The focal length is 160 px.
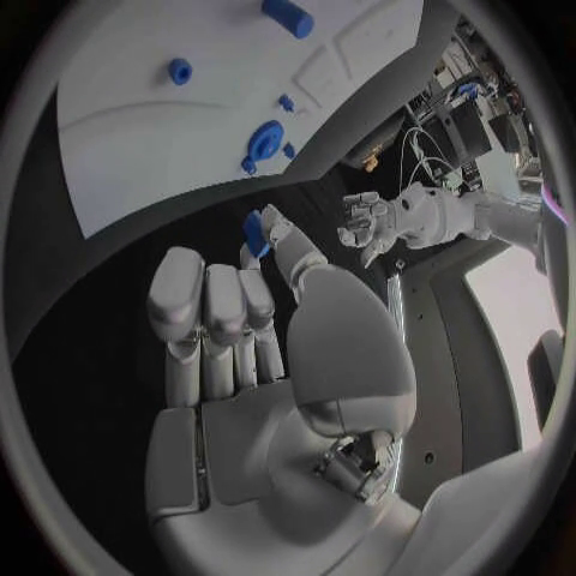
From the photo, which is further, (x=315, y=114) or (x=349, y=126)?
(x=349, y=126)

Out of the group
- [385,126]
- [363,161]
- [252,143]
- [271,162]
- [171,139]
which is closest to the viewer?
[171,139]

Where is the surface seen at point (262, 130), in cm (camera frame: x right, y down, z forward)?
(-2.8, -16.7, 17.4)

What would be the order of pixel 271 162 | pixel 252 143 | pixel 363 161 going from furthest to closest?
pixel 363 161
pixel 271 162
pixel 252 143

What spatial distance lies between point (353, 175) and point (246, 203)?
2162 mm

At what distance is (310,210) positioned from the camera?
1.300 metres

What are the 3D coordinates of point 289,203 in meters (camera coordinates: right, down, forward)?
(0.046, -0.498, 1.128)

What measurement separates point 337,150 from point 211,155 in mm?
500

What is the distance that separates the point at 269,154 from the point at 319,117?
12.7 cm

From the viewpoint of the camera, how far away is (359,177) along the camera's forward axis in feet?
7.077

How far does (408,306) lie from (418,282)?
1.276ft

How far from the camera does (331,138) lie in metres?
0.365

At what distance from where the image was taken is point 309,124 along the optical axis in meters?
0.235

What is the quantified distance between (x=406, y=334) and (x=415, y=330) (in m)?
0.138

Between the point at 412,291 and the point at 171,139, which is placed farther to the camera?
the point at 412,291

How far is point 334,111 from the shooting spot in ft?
0.763

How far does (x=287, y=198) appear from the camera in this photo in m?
1.123

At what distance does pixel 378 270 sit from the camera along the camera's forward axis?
235.2 centimetres

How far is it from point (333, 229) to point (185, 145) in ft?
5.043

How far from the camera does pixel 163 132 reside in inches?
3.60

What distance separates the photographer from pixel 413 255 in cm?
218.8

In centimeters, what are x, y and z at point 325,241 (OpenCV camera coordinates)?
(36.3, -31.8, 134.2)

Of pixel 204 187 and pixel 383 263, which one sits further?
pixel 383 263
